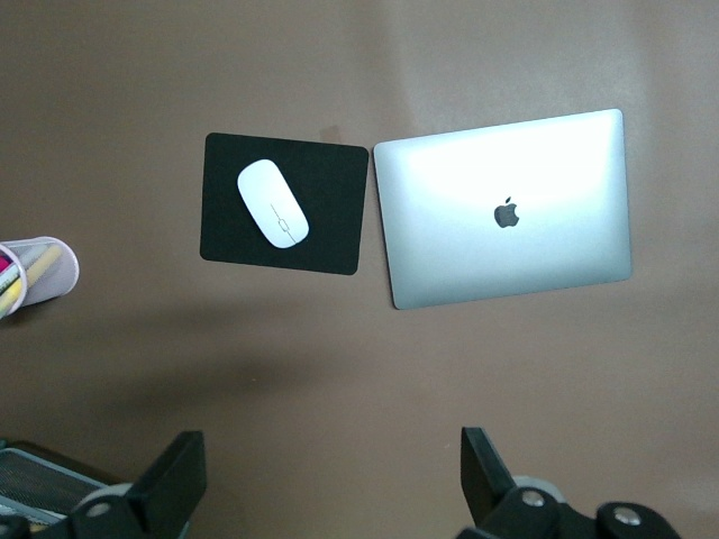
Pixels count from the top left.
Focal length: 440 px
Operator: What lateral correction lines the TCP up with the silver-grey laptop at (x=506, y=215), in mm?
Robot: 187 mm right
Operator: In camera terms, does the TCP go up or down to point at the silver-grey laptop at (x=506, y=215)?
Robot: up
Operator: What distance along the pointing axis separates the jaws from the silver-grey laptop at (x=506, y=215), in mm?
Robot: 385 mm
